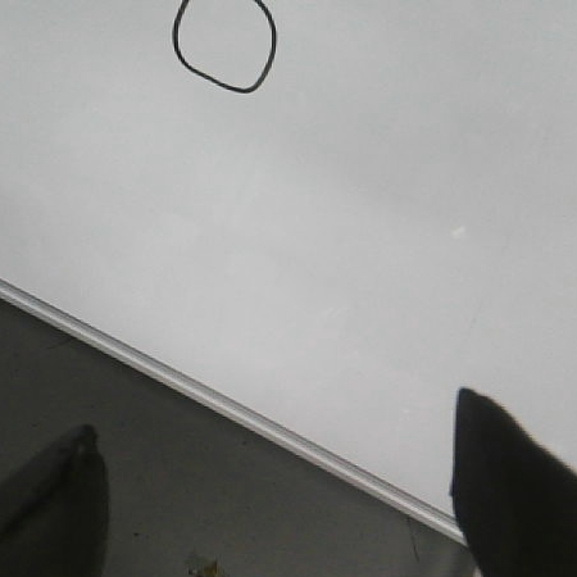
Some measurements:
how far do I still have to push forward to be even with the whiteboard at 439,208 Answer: 0.247 metres
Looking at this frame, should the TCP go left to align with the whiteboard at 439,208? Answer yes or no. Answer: no
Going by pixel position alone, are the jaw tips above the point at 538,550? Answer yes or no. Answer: yes
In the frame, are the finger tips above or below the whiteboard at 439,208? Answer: below
